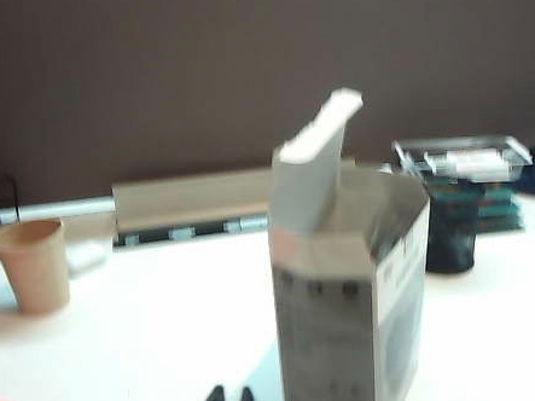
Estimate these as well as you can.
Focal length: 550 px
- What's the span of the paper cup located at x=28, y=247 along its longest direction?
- close to 0.099 m
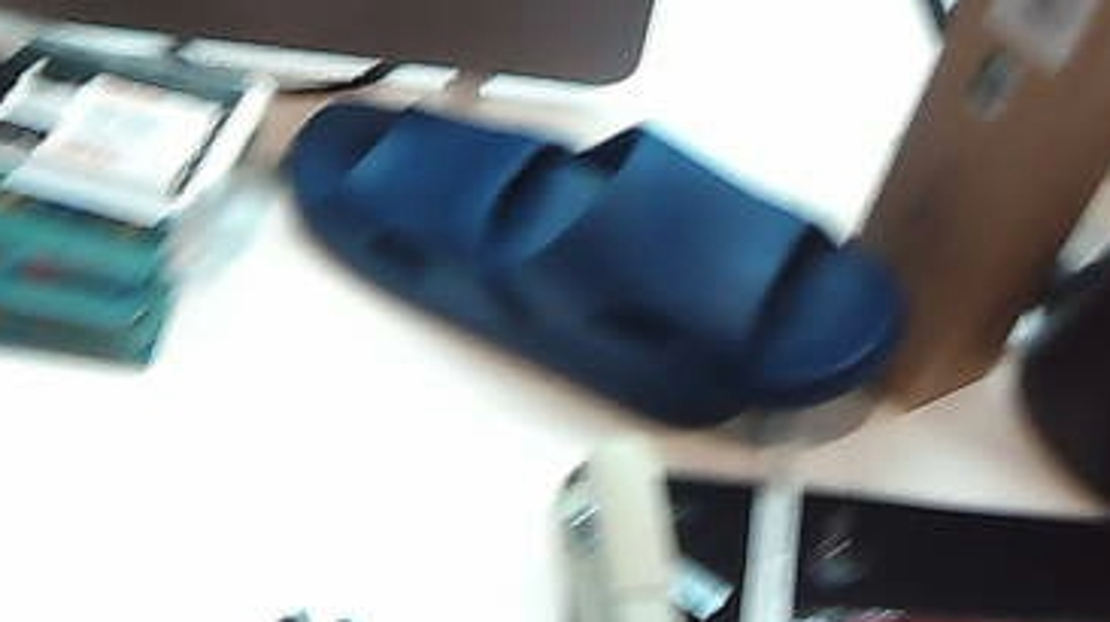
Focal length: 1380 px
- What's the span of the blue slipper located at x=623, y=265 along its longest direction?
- close to 0.323 m
